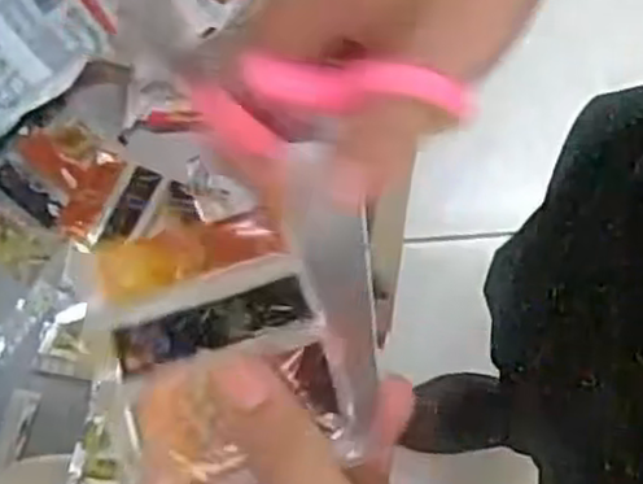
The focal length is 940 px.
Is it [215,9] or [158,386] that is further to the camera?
[215,9]

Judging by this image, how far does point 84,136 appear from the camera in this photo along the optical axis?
58.1 cm

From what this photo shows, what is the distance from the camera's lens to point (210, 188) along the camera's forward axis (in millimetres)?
572

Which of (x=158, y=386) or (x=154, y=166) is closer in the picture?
(x=158, y=386)

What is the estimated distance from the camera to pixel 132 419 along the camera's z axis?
27.9 centimetres

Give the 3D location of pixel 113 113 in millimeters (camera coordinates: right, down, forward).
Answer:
(-127, -79, 584)

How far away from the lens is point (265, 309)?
0.288 m

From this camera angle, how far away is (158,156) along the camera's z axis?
580mm

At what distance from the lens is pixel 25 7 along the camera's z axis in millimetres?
595

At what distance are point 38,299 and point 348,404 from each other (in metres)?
0.332

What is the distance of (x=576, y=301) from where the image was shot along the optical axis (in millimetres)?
468

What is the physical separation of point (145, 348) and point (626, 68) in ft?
1.726

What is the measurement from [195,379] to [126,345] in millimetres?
23

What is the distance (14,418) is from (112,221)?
0.122 meters

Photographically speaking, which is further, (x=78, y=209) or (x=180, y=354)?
(x=78, y=209)

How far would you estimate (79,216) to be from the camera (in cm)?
57.2

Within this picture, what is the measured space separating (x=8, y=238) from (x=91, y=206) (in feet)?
0.167

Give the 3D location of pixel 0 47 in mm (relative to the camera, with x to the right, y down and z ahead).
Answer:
(-194, -119, 580)

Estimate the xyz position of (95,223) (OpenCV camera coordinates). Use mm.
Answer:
(-134, -12, 571)

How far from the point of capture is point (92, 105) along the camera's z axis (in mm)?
583

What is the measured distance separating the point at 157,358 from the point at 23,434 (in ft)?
1.006
